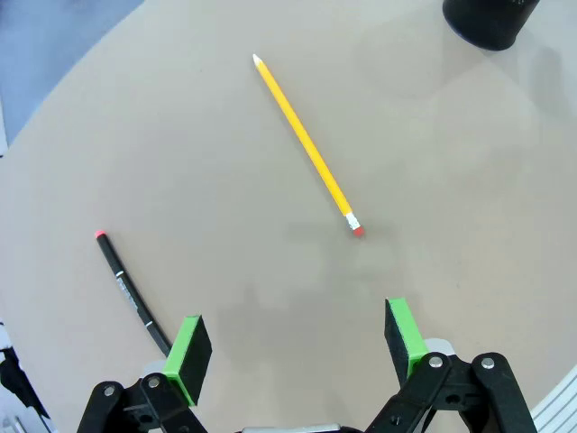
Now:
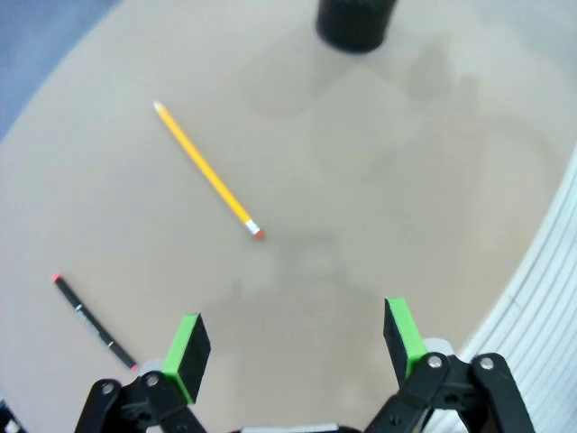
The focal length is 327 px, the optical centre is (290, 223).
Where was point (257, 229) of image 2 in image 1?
[357, 225]
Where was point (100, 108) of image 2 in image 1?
[186, 53]
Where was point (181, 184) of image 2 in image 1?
[273, 153]
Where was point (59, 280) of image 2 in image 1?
[102, 237]
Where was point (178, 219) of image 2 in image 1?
[261, 194]
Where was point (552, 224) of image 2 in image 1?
out of view
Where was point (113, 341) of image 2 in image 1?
[152, 320]
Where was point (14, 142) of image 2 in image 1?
[79, 78]
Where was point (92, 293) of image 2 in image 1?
[137, 260]
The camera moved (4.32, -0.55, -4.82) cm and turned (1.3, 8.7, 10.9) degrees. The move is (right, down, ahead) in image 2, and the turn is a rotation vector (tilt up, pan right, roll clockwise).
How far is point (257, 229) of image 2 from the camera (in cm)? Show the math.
Match in image 1: (357, 225)
Lens distortion: small
With the camera's turn undone = (357, 225) rotated by (-1.3, -8.7, -10.9) degrees = (307, 224)
Parallax in x = 307 - 257 = 50 px
Pixels from centre = 307 - 290 = 17 px
Depth = (focal length × move right - pixels from centre × move ahead) / parallax = (327 × 4.32 - 17 × (-4.82)) / 50 = (1412.64 - (-81.94)) / 50 = 1494.58 / 50 = 29.9 cm
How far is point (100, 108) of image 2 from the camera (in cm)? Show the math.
Match in image 1: (186, 53)
Lens distortion: too large to triangulate
Estimated depth ≈ 32.1 cm
